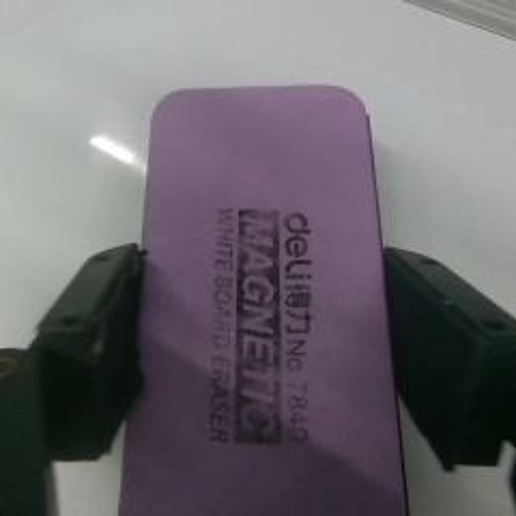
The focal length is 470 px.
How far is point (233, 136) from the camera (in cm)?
9.7
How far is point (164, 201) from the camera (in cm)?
9.4
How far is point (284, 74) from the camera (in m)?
0.145
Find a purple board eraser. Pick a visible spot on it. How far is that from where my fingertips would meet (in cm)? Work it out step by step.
Where the fingertips would meet: at (249, 284), depth ≈ 11.2 cm
Purple board eraser: at (265, 424), depth ≈ 7.9 cm
Forward = object depth - fingertip depth = 7.9 - 11.2 = -3.3 cm
Right of the fingertips ≈ 0.0 cm
Down from the fingertips ≈ 2.2 cm
Distance = sqrt(forward^2 + right^2 + down^2) = sqrt((-3.3)^2 + 0.0^2 + 2.2^2) = 4.0 cm
